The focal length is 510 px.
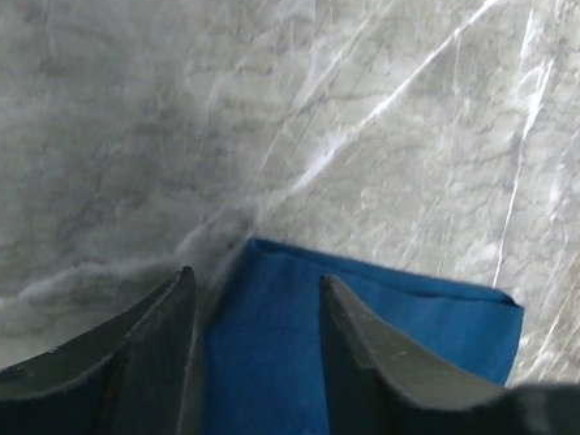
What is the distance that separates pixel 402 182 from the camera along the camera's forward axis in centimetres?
18.5

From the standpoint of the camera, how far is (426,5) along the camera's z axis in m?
0.167

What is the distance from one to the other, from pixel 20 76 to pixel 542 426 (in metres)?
0.121

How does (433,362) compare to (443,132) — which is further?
(443,132)

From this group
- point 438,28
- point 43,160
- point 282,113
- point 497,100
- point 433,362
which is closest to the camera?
point 433,362

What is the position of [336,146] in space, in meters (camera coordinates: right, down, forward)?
(0.015, -0.023, 0.166)

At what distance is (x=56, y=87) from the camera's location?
0.389ft

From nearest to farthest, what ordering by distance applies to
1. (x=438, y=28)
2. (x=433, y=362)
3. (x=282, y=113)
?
(x=433, y=362), (x=282, y=113), (x=438, y=28)

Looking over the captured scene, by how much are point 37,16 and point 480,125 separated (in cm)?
15.5

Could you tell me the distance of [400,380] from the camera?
7.4 cm

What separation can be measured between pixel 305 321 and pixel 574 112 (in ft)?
0.502

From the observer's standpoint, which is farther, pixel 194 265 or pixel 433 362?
pixel 194 265

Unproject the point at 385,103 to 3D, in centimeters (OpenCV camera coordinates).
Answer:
(3.1, -3.8, 17.0)

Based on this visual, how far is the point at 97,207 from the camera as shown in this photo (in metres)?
0.132

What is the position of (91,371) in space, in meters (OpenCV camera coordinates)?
(-0.030, 0.023, 0.075)

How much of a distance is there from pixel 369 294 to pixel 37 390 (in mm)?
142

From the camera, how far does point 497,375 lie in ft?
0.818

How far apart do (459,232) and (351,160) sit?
0.224 ft

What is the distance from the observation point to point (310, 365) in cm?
18.4

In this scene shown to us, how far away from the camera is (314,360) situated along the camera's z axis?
184 millimetres

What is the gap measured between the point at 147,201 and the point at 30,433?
92 mm

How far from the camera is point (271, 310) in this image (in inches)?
6.66

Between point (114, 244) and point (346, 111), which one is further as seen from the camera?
point (346, 111)
